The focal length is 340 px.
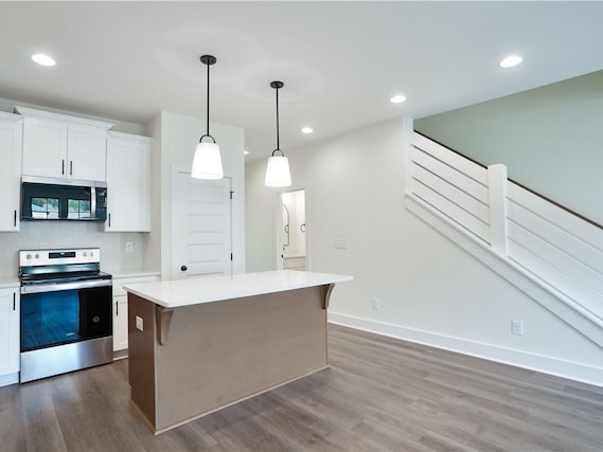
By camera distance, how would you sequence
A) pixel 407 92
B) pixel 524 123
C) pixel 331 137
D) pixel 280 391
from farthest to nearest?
pixel 331 137 > pixel 524 123 > pixel 407 92 > pixel 280 391

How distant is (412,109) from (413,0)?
2.01 m

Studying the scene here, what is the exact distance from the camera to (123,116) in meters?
4.03

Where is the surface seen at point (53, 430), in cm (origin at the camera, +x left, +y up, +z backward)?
(167, -138, -225)

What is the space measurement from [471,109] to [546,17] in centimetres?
249

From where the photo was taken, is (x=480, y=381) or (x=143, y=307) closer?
(x=143, y=307)

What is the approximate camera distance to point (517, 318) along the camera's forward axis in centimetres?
347

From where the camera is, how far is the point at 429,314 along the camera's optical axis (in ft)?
13.4

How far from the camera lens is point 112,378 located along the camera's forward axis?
3102mm

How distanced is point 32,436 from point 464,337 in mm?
3900

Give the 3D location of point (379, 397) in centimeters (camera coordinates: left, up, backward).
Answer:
(-62, -136, -274)

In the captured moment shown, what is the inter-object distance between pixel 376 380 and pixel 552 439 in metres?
1.24

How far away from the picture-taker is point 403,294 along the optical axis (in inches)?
169

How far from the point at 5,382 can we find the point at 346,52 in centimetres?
406

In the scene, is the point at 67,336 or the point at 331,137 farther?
the point at 331,137

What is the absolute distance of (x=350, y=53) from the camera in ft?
9.00

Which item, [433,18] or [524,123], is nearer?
[433,18]

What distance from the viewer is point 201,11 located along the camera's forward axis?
2177mm

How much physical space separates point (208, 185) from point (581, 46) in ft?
12.3

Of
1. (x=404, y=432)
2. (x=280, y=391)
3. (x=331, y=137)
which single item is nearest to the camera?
(x=404, y=432)

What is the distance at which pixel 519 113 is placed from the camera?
431cm

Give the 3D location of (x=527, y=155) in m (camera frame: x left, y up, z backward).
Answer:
(-2.74, 0.86, -4.27)

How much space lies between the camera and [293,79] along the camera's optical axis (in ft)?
10.4
